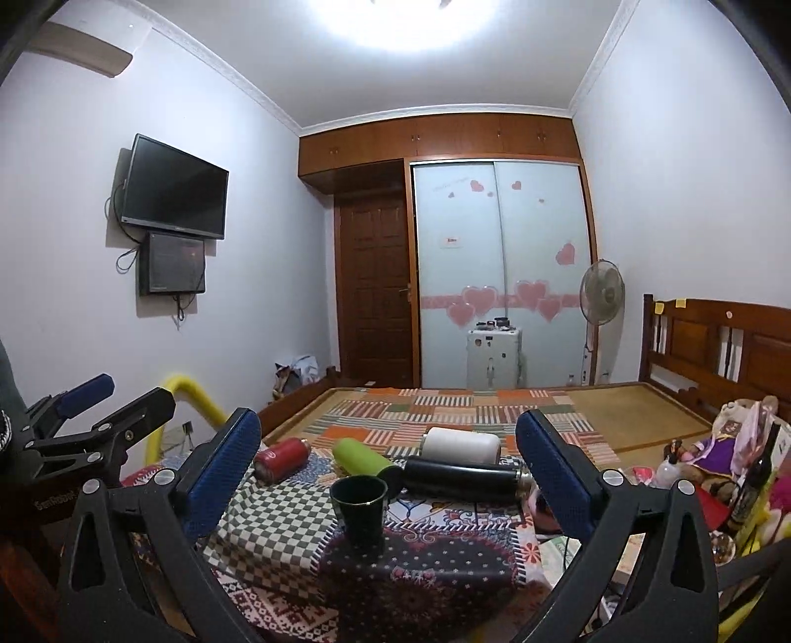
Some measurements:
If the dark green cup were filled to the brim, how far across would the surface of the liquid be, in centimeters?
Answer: roughly 6.5 centimeters
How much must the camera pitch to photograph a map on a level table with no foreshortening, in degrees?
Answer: roughly 86 degrees
